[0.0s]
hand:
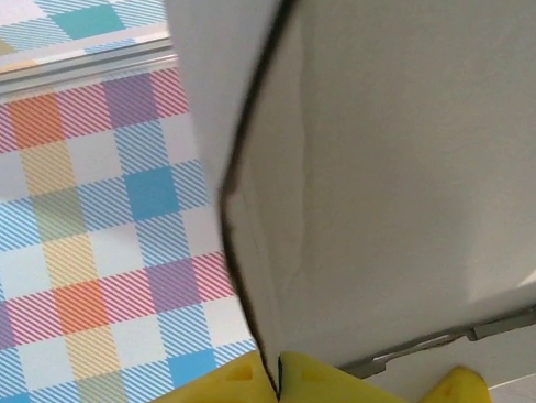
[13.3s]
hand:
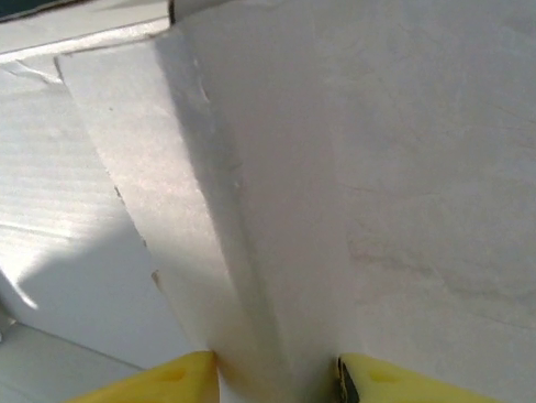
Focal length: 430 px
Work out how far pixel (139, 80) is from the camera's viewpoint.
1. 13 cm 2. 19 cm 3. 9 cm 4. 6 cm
4.

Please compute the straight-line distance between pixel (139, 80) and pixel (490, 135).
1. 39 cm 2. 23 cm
2.

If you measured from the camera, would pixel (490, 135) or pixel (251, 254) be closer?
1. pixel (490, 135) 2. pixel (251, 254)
2.

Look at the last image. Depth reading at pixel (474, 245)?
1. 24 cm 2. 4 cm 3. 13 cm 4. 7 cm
1.

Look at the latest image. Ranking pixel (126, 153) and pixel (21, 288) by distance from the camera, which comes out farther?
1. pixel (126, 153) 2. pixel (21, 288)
2.

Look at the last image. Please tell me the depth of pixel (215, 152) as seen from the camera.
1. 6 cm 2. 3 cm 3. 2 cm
1.

